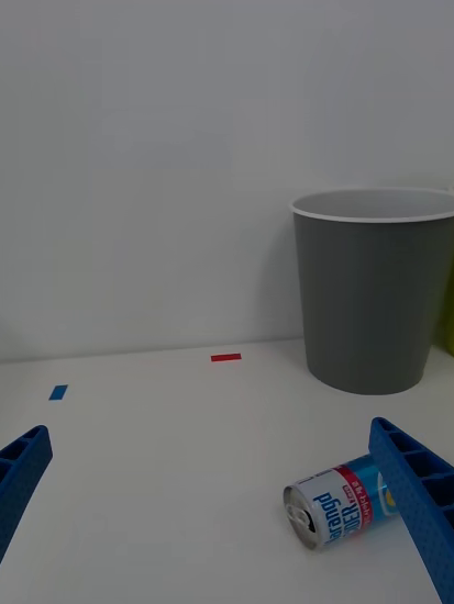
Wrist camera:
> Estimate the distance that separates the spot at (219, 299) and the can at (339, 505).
38.7 cm
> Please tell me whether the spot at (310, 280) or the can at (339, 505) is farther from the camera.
The spot at (310, 280)
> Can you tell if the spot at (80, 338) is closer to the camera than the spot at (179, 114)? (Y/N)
N
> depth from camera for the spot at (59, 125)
56.4 cm
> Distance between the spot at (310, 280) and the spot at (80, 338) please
37.6 cm
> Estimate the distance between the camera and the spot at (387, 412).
51.5 cm
